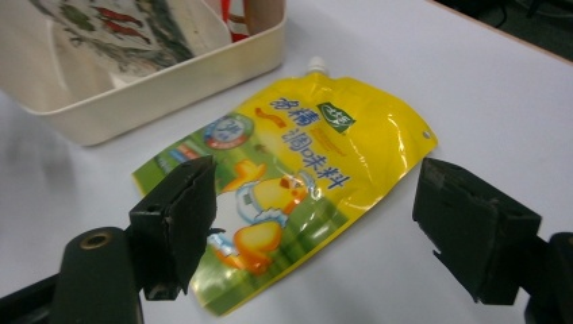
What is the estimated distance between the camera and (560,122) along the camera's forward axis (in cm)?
23.7

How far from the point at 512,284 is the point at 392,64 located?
26.7cm

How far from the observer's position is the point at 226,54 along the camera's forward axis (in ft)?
0.82

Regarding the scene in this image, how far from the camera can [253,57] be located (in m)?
0.27

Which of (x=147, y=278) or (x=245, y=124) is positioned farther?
(x=245, y=124)

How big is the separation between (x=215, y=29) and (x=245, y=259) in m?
0.20

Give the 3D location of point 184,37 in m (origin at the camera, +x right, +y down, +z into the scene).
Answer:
(-0.080, -0.098, 0.229)

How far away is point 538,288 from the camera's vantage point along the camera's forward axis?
0.204 ft

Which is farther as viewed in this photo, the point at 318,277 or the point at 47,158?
the point at 47,158

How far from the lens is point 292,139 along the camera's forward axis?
22.1cm

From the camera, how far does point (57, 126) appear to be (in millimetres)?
227

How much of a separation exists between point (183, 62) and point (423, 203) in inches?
8.30

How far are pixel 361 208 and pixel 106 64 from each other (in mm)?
285

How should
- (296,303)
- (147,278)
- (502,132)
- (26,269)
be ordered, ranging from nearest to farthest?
(147,278) → (296,303) → (26,269) → (502,132)

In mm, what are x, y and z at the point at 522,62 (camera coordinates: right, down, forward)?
(229, -96, 283)

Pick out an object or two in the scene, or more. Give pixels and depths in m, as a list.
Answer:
- cream tray (168, 95): 0.248 m

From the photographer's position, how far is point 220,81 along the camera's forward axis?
0.27 meters

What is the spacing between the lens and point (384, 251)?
0.19m
